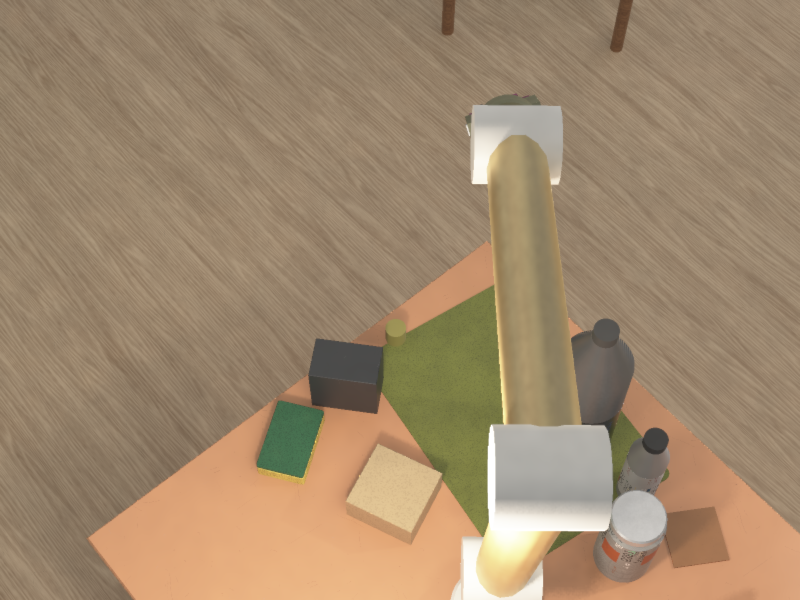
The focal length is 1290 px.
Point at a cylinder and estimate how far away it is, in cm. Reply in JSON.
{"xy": [395, 332], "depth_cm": 178.0}
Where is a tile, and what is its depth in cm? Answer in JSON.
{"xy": [695, 537], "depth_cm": 165.8}
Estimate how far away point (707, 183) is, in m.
2.70
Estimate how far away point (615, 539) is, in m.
1.53
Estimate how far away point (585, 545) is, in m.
1.66
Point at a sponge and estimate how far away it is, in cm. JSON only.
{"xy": [290, 442], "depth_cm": 169.6}
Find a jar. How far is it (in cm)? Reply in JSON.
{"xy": [630, 536], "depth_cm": 151.2}
